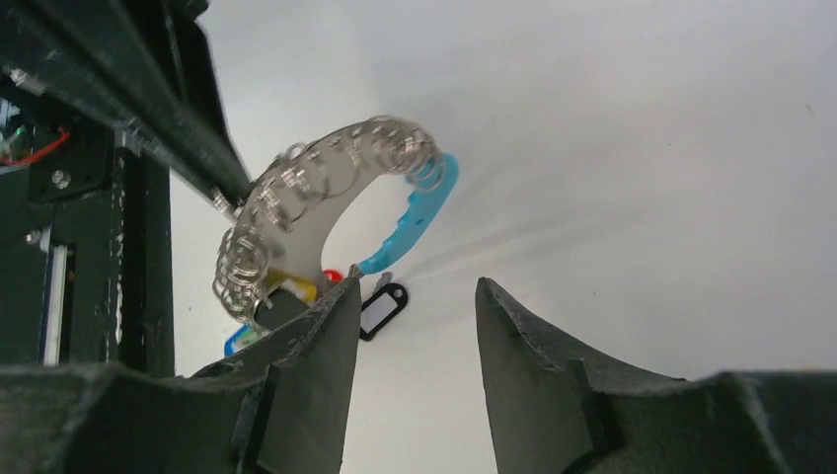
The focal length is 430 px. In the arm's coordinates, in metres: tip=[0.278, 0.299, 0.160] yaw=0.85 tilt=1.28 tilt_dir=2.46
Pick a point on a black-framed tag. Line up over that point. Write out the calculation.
Black-framed tag: pixel (380, 308)
Spot straight below the gripper: (448, 347)
Gap right in the picture ≈ -0.048 m
Gap up in the picture ≈ 0.029 m
Picture right, in the arm's axes = (cos(yaw), sin(yaw)) = (cos(0.85), sin(0.85)) = (0.660, 0.751)
Picture up, in the arm's axes = (-sin(yaw), cos(yaw)) = (-0.751, 0.660)
Move = gap right × picture right + gap up × picture up = -0.048 × (0.660, 0.751) + 0.029 × (-0.751, 0.660) = (-0.053, -0.017) m
Goal = tip + move = (0.278, 0.299) + (-0.053, -0.017) = (0.225, 0.282) m
Distance to move = √((-0.053)² + (-0.017)²) = 0.056 m
Lined up before the move (within 0.02 m)? 0.056 ≥ 0.02, so no
